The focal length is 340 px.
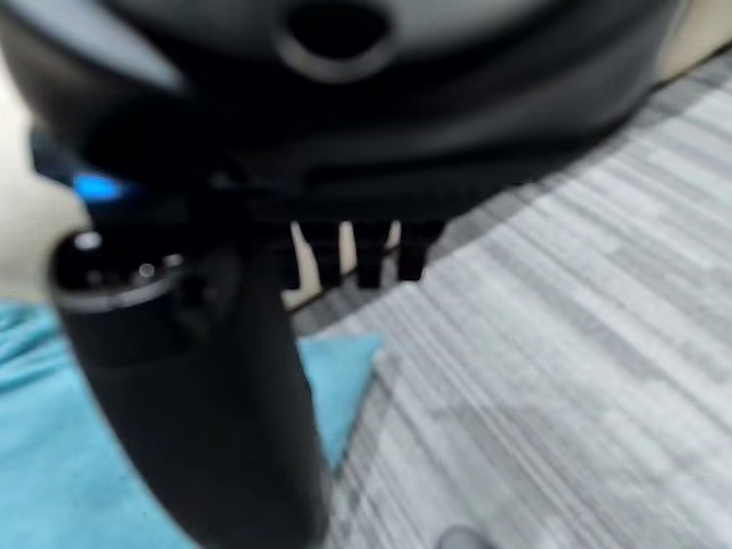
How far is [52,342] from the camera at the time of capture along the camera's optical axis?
27.9 centimetres

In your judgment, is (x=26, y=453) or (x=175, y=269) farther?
(x=26, y=453)

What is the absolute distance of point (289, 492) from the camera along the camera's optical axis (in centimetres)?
9.5

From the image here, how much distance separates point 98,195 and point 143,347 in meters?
0.028

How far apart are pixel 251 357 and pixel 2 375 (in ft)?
1.025

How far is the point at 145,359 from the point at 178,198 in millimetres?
31

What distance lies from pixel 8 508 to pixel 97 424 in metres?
0.076

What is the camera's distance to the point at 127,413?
7.3 cm

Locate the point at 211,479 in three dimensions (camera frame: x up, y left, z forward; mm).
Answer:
(-47, 38, 85)

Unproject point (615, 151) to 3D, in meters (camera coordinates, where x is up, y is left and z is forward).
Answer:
(0.217, -0.402, 0.553)

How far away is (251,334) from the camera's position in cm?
7.5

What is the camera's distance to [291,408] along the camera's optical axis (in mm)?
87

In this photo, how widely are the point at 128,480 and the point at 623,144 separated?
0.762m

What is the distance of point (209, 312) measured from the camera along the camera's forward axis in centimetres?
6.7

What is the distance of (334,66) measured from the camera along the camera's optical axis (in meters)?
0.043

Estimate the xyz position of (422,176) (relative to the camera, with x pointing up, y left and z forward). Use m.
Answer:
(0.018, -0.009, 0.056)

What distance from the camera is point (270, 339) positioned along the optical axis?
7.9 centimetres

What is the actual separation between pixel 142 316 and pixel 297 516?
7.7cm

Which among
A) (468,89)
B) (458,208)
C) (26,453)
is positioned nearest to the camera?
(468,89)

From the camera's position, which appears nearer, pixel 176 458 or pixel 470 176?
pixel 470 176

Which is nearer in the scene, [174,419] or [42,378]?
[174,419]

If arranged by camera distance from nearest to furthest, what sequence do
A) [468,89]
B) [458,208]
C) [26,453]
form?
1. [468,89]
2. [458,208]
3. [26,453]

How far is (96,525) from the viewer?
9.63 inches
